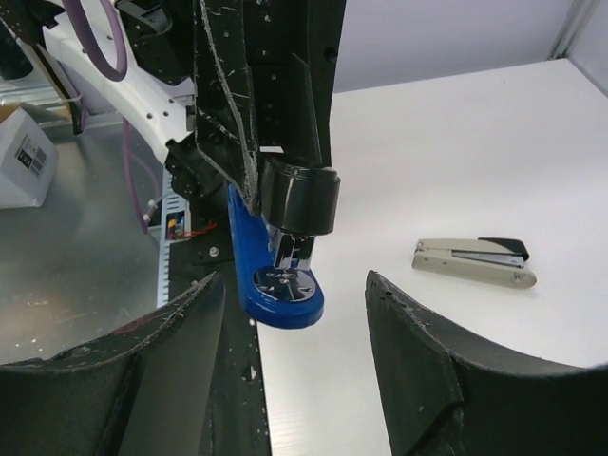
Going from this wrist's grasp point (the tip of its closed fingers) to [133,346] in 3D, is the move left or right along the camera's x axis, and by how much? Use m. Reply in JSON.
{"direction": "left", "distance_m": 0.032}

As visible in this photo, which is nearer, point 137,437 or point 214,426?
point 137,437

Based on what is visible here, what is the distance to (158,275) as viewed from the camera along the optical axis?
52.5cm

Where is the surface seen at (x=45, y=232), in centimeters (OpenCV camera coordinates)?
(-40.4, 0.2, 57.5)

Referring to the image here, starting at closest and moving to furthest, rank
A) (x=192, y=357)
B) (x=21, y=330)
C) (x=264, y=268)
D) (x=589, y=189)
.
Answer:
(x=192, y=357) → (x=264, y=268) → (x=21, y=330) → (x=589, y=189)

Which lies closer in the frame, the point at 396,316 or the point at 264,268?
the point at 396,316

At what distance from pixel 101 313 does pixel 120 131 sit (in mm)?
375

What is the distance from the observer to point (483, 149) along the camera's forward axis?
637 mm

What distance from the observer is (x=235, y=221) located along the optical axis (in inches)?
8.24

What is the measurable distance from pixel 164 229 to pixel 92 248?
109mm

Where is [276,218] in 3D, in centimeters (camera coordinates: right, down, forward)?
(-1.0, -0.5, 14.3)

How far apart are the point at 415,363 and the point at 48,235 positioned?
2.113 feet

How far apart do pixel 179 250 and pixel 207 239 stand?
0.144ft

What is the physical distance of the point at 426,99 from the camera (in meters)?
0.72

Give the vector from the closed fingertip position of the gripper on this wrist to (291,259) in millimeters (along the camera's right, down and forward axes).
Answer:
(-1, -8, 3)

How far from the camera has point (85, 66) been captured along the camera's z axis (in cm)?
43.7

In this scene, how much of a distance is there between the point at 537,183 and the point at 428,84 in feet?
0.98

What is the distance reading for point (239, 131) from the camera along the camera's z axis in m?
0.17

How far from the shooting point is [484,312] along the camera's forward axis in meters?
0.47

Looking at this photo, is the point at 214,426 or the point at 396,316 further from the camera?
the point at 214,426

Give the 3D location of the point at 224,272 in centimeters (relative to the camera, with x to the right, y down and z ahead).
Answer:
(-11.1, 5.8, 52.4)

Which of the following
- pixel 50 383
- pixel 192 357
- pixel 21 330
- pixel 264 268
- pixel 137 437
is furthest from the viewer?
pixel 21 330

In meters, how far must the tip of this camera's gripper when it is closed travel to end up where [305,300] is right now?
0.009

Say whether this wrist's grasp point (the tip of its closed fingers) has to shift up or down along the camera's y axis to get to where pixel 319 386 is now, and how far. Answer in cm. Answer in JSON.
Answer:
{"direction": "down", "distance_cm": 16.1}

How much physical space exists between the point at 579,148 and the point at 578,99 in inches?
5.56

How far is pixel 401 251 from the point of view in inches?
20.92

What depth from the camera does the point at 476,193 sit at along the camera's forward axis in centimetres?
58.4
